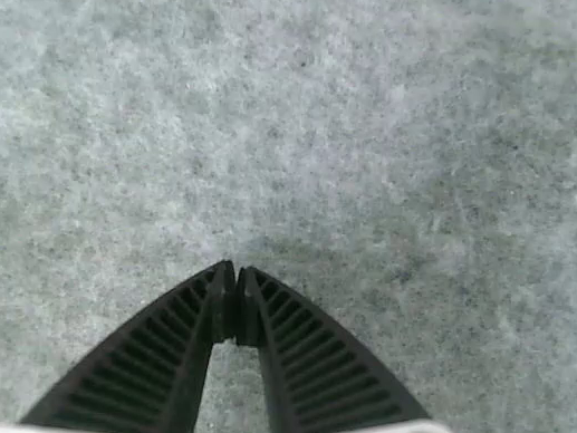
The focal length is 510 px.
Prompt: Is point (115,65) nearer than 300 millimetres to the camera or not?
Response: yes

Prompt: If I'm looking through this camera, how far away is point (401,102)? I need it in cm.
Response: about 14.6 centimetres

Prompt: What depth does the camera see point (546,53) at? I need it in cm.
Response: about 15.3 centimetres

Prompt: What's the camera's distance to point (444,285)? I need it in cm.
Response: about 14.5 centimetres

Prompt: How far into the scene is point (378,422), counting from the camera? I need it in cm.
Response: about 8.2 centimetres

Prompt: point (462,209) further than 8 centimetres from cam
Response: yes

